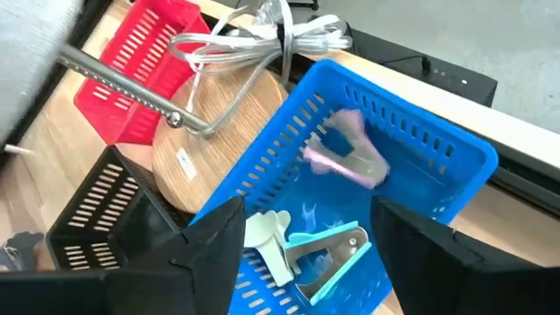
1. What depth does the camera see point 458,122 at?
6.9 inches
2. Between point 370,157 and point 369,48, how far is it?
3.7 inches
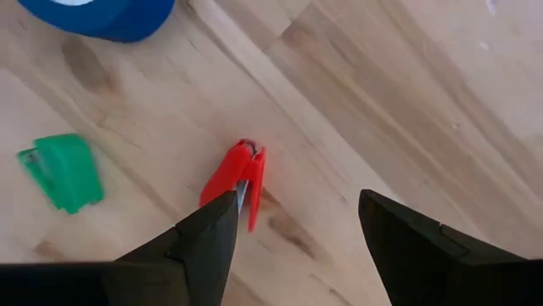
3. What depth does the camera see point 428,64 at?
4.5 inches
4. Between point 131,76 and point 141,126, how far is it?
0.9 inches
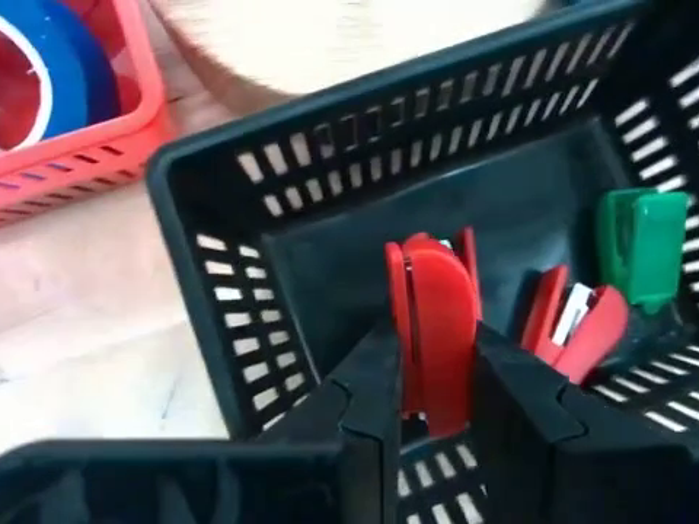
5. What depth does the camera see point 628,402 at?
5.1 inches
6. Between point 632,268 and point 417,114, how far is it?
3.2 inches
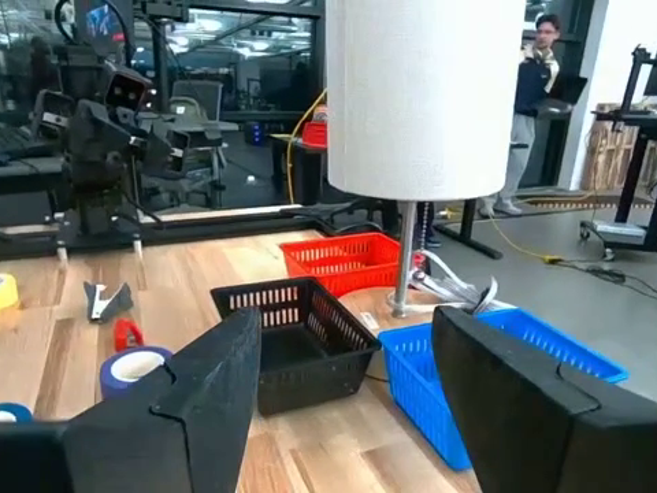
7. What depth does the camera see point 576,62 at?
153.8 inches
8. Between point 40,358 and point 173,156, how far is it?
11.3 inches
